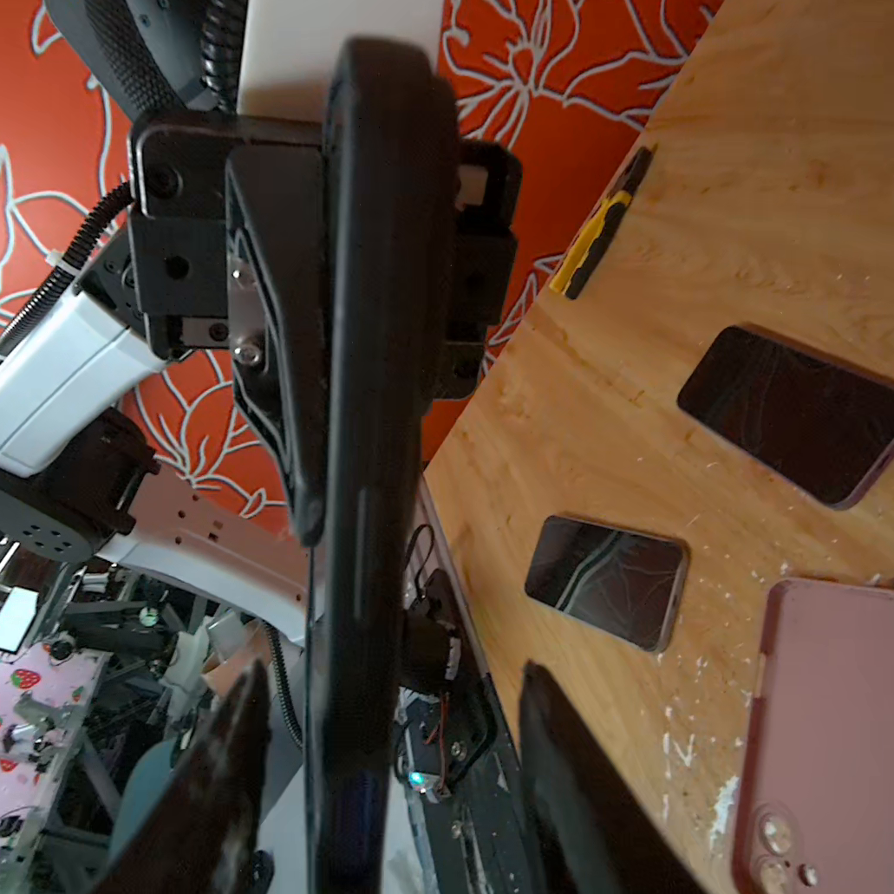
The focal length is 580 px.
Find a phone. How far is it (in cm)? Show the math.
Location: (813, 415)
Edges: (711, 345), (888, 462)
Size in the image = sqrt((888 - 711)**2 + (462 - 345)**2) = 212 px
True size ~ 14.3 cm
Depth = focal length * true size / size in the image = 580 * 14.3 / 212 = 39.1 cm
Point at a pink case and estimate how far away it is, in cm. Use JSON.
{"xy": [831, 817], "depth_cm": 27.0}
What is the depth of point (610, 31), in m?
0.71
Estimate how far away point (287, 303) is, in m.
0.10
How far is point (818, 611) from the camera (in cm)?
31.1
